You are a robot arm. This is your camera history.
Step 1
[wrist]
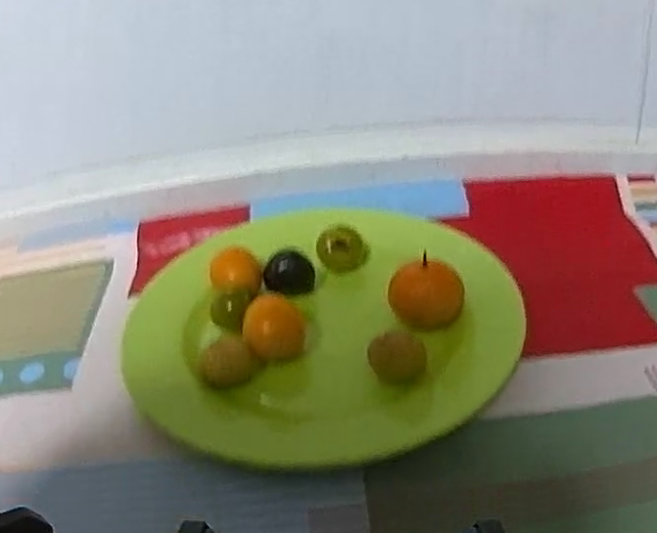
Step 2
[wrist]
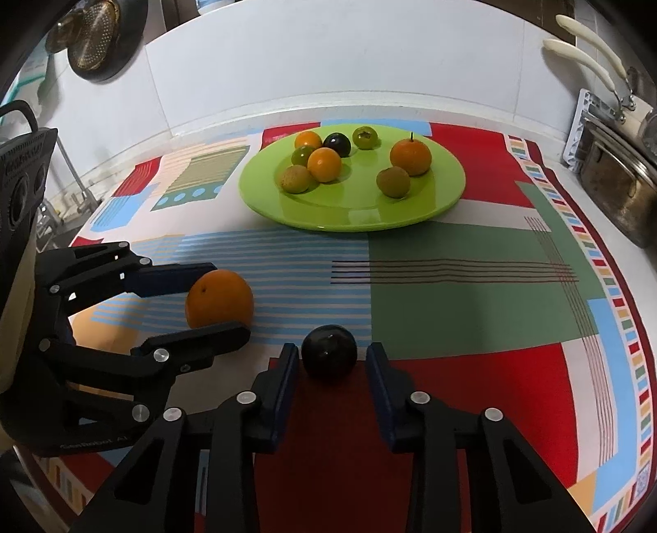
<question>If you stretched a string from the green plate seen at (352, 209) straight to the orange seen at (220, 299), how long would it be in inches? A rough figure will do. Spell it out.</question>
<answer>Five inches</answer>
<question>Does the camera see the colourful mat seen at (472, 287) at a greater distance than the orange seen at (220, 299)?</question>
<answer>Yep</answer>
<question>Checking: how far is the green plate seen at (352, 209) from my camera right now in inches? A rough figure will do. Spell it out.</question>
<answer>Eight inches</answer>
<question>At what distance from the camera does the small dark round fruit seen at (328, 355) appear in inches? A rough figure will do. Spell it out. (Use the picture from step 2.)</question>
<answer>Four inches</answer>
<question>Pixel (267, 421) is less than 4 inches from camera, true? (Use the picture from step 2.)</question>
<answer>Yep</answer>
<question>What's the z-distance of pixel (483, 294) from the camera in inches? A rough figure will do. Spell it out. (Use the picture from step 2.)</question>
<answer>Six inches</answer>
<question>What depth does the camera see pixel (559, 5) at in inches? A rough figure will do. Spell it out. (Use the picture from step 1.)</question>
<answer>Sixteen inches</answer>
